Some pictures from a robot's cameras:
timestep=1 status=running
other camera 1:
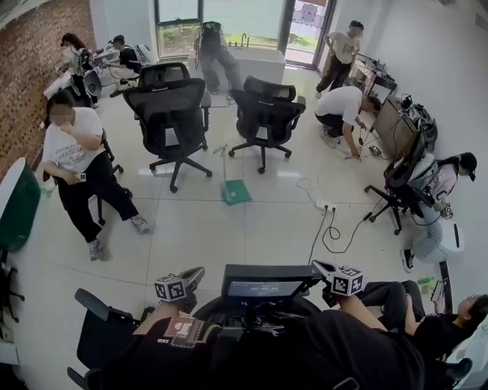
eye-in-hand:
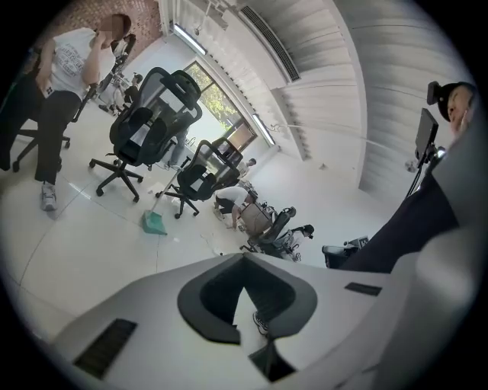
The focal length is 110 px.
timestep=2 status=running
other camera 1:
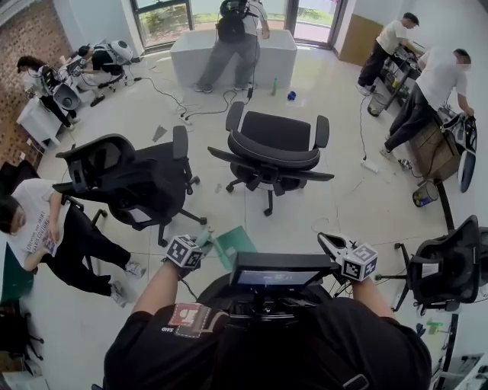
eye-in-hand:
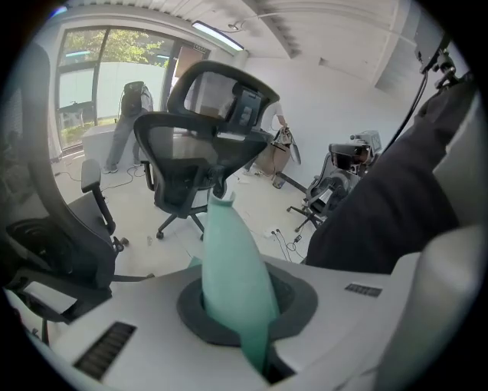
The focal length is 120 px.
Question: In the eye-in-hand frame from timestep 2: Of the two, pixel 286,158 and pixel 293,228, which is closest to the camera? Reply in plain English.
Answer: Looking at pixel 286,158 and pixel 293,228, what sits nearer the lens is pixel 293,228.

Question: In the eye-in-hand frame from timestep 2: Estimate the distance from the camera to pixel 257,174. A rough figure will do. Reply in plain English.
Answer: The depth of pixel 257,174 is 3.3 metres.

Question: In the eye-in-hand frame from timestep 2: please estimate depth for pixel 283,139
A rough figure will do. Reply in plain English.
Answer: Measured from the camera, pixel 283,139 is 2.8 metres away.

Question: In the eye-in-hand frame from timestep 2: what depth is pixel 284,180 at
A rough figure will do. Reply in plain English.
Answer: Measured from the camera, pixel 284,180 is 3.2 metres away.

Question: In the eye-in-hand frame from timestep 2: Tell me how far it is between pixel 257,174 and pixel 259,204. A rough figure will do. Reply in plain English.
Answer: The segment joining pixel 257,174 and pixel 259,204 has a length of 1.3 metres.

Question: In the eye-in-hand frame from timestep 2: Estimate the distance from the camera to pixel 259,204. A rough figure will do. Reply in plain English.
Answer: By my estimate, pixel 259,204 is 2.3 metres from the camera.

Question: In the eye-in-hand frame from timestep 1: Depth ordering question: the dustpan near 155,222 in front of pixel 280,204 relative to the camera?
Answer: yep

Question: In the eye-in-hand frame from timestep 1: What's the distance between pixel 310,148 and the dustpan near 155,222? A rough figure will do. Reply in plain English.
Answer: The distance from pixel 310,148 to the dustpan near 155,222 is 5.2 metres.

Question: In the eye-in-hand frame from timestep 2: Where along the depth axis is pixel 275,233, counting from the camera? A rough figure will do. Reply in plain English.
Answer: The range from the camera to pixel 275,233 is 1.8 metres.

